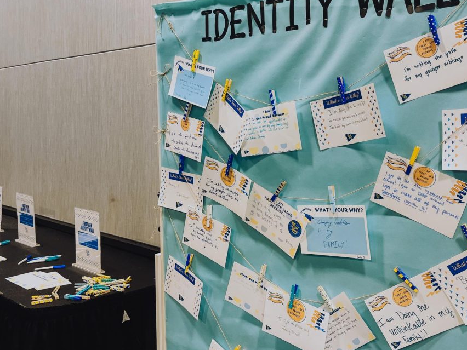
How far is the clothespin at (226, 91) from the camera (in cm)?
127.6
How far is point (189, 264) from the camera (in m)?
1.38
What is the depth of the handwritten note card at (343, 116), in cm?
107.2
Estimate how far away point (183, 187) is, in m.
1.41
